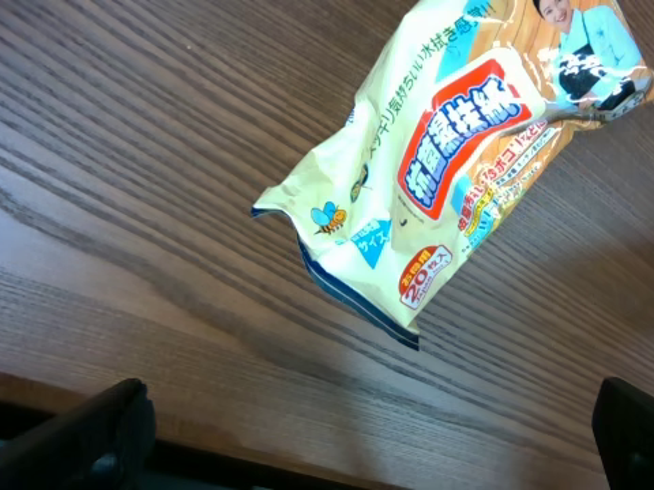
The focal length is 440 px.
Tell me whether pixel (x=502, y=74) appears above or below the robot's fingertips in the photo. In the photo, pixel (x=502, y=74) is above the robot's fingertips.
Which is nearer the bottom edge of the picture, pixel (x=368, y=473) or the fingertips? Pixel (x=368, y=473) is closer to the bottom edge than the fingertips.
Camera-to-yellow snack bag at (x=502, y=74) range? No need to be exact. About 21 cm.
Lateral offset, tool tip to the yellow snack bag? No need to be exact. From here, 6 cm right.
